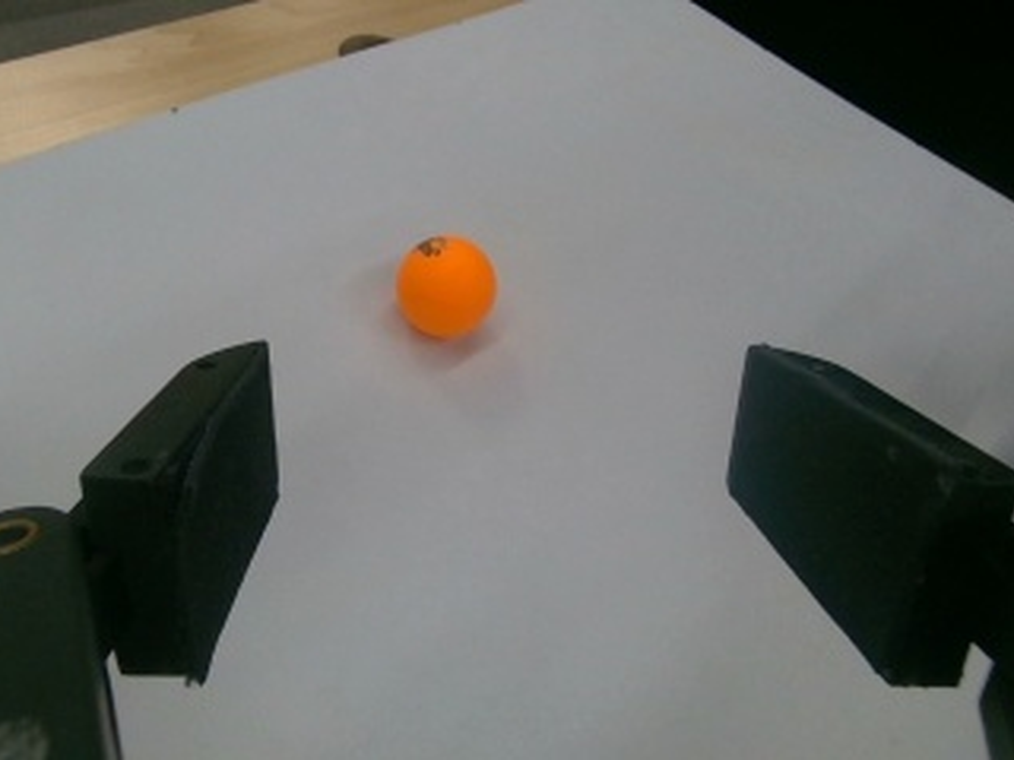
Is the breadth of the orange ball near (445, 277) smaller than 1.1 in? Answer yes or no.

No.

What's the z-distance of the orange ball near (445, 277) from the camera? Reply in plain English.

Estimated at 10.3 in.

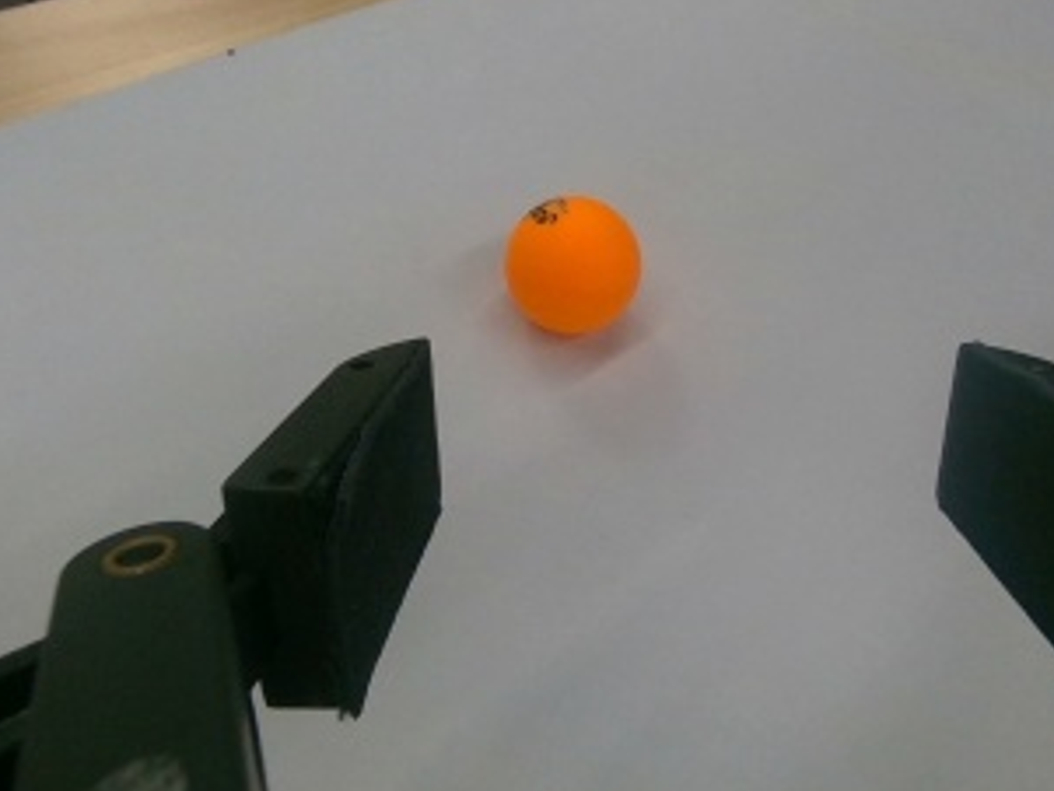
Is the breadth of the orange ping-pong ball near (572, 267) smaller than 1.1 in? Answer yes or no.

No.

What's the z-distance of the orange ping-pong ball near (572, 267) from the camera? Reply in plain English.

Estimated at 8.3 in.

